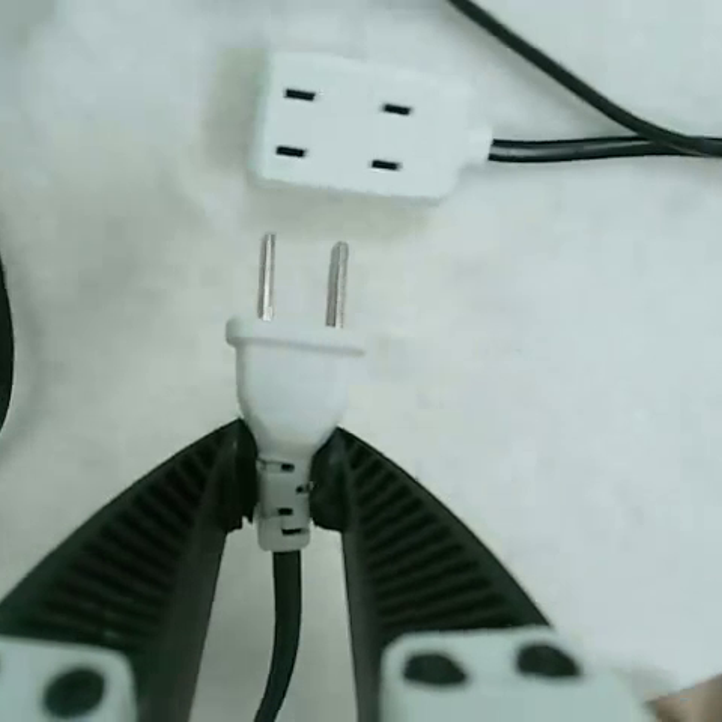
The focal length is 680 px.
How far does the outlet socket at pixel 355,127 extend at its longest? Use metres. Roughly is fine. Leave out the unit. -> 0.06
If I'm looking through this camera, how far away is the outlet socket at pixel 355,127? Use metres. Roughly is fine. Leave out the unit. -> 0.15
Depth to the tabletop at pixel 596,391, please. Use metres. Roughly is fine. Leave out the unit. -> 0.20
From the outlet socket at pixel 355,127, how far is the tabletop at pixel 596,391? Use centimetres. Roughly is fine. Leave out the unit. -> 11
